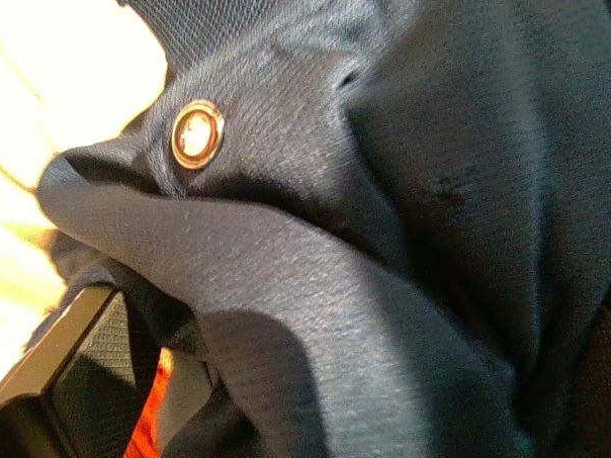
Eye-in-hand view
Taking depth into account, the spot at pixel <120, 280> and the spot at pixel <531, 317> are 8.4 centimetres apart.
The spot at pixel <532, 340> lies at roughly 7.8 centimetres from the camera.
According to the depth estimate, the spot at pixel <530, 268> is 7.4 centimetres from the camera.
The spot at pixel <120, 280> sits 8.4 centimetres from the camera.
